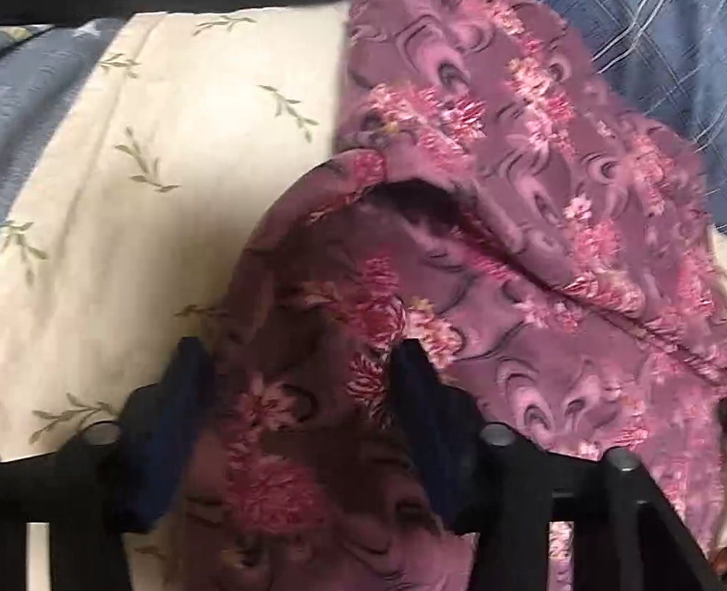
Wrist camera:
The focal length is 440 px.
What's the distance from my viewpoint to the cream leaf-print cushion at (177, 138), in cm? ~13.2 centimeters
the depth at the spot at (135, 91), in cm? ~12.7 centimeters
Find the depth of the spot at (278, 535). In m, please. ~0.117 meters
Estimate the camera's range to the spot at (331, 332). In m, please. ~0.131 meters
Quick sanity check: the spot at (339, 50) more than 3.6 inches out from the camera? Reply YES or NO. YES
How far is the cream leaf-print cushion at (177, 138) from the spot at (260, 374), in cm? ~8.2 centimeters
